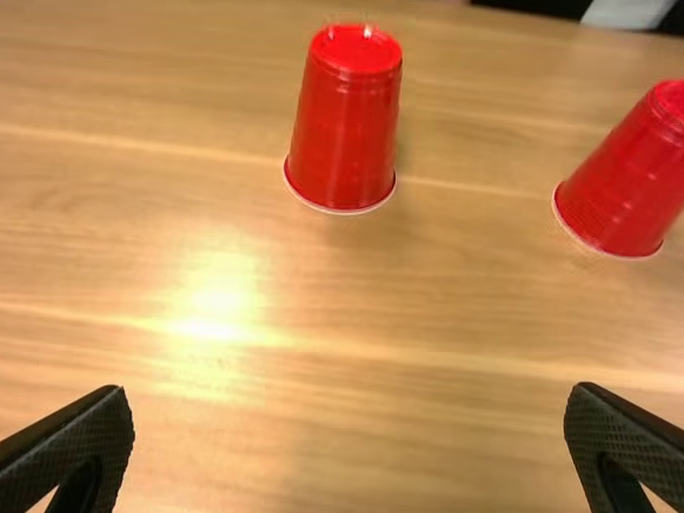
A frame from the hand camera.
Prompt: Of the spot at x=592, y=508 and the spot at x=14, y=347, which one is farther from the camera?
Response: the spot at x=14, y=347

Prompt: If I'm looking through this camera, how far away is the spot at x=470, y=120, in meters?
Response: 0.454 meters

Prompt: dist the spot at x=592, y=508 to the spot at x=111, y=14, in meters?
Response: 0.603 meters

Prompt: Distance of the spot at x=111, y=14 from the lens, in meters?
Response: 0.501 meters

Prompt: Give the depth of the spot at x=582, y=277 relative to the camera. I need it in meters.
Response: 0.352 meters

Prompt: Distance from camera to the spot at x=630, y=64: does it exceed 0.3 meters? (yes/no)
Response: yes

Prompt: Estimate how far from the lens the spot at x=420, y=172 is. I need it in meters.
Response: 0.402 meters

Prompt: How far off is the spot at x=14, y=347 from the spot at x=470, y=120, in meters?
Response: 0.416 meters

